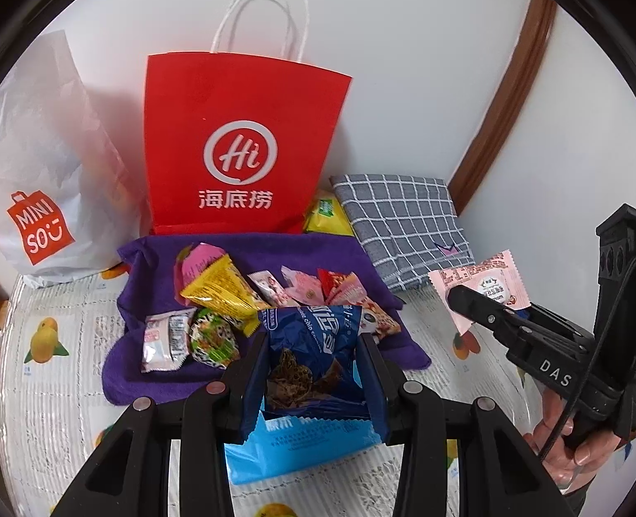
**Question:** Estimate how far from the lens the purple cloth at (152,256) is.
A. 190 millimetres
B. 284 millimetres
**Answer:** B

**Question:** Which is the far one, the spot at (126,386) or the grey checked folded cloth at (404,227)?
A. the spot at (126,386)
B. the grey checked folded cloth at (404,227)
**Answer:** B

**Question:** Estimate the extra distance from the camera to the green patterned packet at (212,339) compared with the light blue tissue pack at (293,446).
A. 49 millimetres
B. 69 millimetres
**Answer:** A

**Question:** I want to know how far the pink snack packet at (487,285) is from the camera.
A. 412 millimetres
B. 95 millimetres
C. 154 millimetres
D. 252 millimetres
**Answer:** C

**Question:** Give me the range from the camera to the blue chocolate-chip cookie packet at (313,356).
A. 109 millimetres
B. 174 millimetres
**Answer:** A

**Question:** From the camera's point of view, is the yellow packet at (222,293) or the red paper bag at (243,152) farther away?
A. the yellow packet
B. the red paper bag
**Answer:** B

